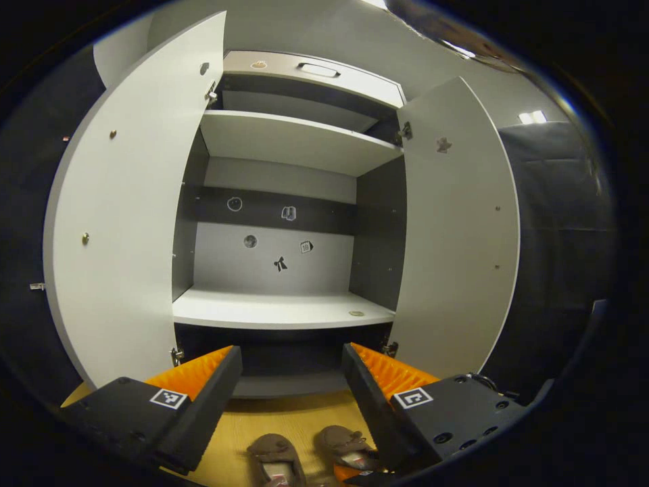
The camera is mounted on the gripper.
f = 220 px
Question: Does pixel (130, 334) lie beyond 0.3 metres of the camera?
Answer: no

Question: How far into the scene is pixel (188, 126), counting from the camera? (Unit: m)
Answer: 0.272 metres

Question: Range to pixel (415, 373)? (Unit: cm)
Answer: 9.6 centimetres

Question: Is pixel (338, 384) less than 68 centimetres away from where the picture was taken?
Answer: yes

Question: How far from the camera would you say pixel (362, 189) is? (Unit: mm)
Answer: 706 millimetres

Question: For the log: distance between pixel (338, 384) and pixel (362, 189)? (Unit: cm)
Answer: 65.6 centimetres

